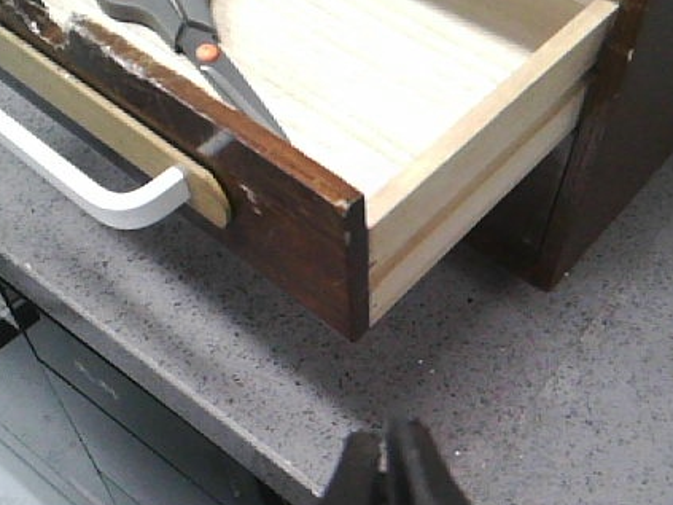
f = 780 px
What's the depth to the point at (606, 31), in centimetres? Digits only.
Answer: 32
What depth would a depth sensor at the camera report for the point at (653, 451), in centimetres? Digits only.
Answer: 38
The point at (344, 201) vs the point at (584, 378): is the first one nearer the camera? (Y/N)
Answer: Y.
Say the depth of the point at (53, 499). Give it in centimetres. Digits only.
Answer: 118
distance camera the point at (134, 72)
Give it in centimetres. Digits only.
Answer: 28
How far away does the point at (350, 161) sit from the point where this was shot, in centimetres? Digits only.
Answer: 34
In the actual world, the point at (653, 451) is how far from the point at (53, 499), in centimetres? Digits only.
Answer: 103
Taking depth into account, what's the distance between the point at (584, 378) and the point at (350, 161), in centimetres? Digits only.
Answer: 18
